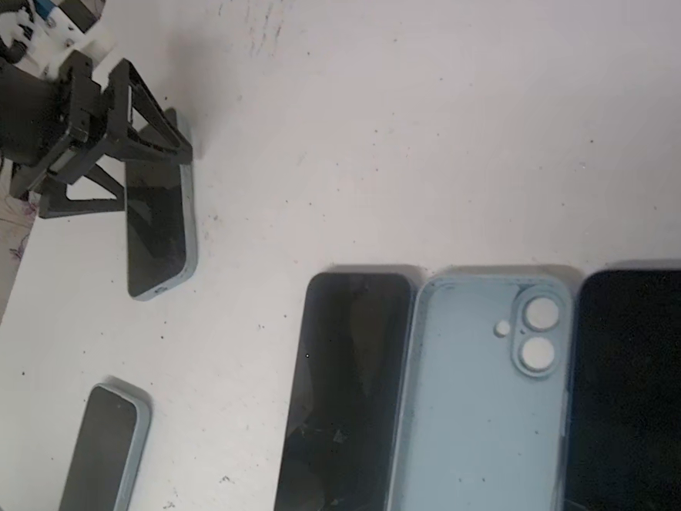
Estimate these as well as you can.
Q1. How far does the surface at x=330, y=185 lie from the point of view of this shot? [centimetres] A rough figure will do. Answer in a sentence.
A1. The surface at x=330, y=185 lies at roughly 34cm from the camera.

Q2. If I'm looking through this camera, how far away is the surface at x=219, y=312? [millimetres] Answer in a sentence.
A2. The distance between the lens and the surface at x=219, y=312 is 367mm.

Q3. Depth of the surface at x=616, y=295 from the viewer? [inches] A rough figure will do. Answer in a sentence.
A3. The surface at x=616, y=295 has a depth from the camera of 9in.

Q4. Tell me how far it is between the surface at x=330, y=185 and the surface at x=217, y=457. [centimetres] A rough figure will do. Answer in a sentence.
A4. Measured point to point, the surface at x=330, y=185 and the surface at x=217, y=457 are 18cm apart.

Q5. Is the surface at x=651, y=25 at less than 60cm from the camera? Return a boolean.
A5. True

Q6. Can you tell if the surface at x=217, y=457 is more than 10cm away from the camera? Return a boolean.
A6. True

